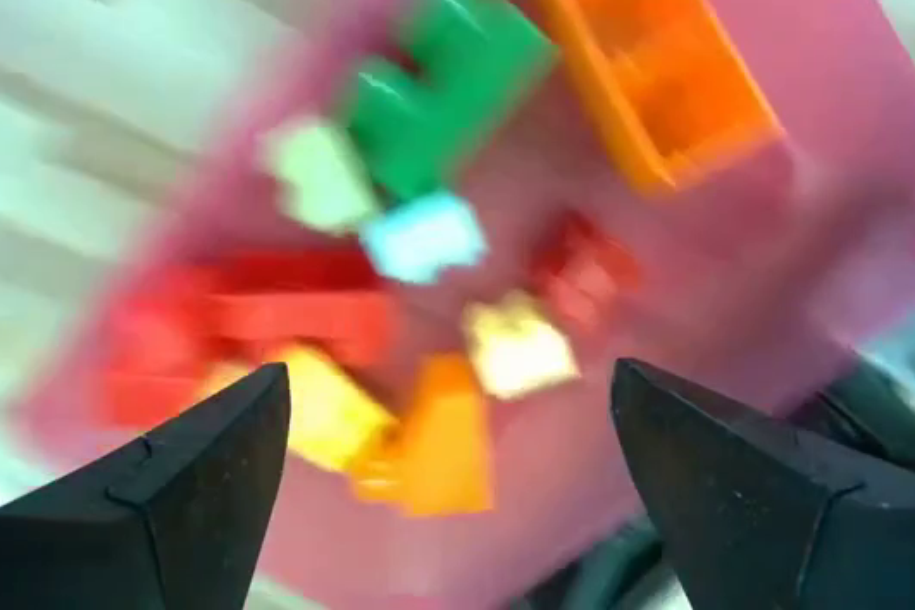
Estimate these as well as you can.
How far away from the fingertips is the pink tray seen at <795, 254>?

19.4 centimeters

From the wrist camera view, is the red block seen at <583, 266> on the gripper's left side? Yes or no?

No

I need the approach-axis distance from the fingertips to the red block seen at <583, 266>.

8.8 centimeters

